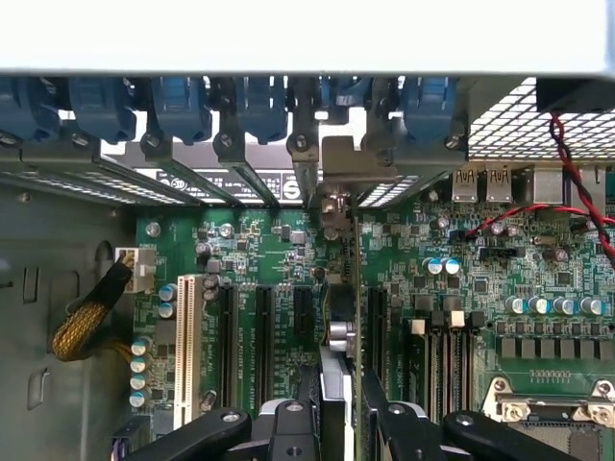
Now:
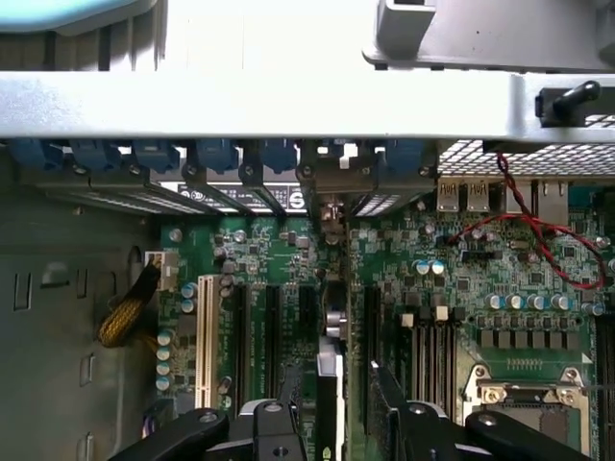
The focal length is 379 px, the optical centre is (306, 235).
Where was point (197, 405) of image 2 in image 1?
[176, 424]
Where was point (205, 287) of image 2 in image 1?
[185, 289]
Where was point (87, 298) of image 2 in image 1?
[39, 302]
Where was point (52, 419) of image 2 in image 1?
out of view
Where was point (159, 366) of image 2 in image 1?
[134, 379]
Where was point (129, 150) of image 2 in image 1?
[70, 114]
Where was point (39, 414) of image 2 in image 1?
out of view
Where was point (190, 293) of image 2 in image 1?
[169, 295]
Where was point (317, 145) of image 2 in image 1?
[314, 109]
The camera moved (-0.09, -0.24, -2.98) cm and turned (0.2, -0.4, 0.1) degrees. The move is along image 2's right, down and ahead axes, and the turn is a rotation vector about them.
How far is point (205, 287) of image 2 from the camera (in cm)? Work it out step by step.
Same point in image 1: (185, 289)
Lens distortion: small
Corrected for the turn = (185, 289) rotated by (-0.2, 0.4, -0.1) degrees = (188, 290)
Parallax in x = 188 - 205 = -17 px
Pixels from centre = 188 - 306 = -118 px
Depth = (focal length * move right - pixels from centre * move ahead) / parallax = (379 * (-0.09) - (-118) * (-2.98)) / (-17) = (-34.11 - 351.64) / (-17) = -385.75 / (-17) = 22.7 cm
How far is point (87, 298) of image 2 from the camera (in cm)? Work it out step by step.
Same point in image 1: (39, 302)
Lens distortion: small
Corrected for the turn = (39, 302) rotated by (-0.2, 0.4, -0.1) degrees = (43, 303)
Parallax in x = 43 - 87 = -44 px
Pixels from centre = 43 - 306 = -263 px
Depth = (focal length * move right - pixels from centre * move ahead) / parallax = (379 * (-0.09) - (-263) * (-2.98)) / (-44) = (-34.11 - 783.74) / (-44) = -817.85 / (-44) = 18.6 cm
